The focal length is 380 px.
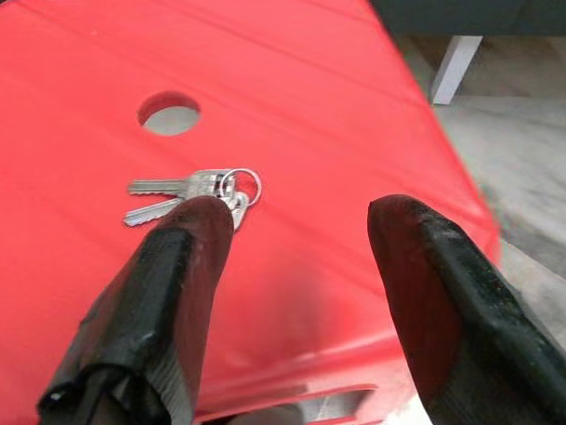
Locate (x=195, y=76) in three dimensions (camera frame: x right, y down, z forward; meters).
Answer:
(-0.048, -0.074, 0.205)

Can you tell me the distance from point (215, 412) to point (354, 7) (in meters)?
0.236

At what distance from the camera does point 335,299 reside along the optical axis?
134mm

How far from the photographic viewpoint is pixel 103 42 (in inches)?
8.91

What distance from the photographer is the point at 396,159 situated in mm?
167

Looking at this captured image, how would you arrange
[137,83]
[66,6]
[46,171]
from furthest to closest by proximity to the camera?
[66,6]
[137,83]
[46,171]

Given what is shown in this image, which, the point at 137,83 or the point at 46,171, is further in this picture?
the point at 137,83

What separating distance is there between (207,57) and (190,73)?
16 mm

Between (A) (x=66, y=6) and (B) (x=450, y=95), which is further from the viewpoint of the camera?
(B) (x=450, y=95)

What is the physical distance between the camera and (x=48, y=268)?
0.144m

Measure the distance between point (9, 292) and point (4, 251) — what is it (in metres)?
0.019

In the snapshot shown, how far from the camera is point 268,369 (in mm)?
125

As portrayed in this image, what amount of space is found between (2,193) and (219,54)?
0.130 m

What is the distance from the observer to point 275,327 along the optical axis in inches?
5.11

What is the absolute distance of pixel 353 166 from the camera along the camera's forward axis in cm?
16.6

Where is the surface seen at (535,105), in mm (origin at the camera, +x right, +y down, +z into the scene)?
(567, -240, 840)

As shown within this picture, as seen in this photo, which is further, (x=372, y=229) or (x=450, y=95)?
(x=450, y=95)

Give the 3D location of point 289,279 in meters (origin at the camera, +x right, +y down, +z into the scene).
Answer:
(0.002, 0.024, 0.138)

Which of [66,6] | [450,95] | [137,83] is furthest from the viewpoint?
[450,95]

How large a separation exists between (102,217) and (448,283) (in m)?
0.139

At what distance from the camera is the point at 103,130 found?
7.27 inches

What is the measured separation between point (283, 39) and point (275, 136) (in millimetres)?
79

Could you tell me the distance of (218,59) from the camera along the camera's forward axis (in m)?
0.213
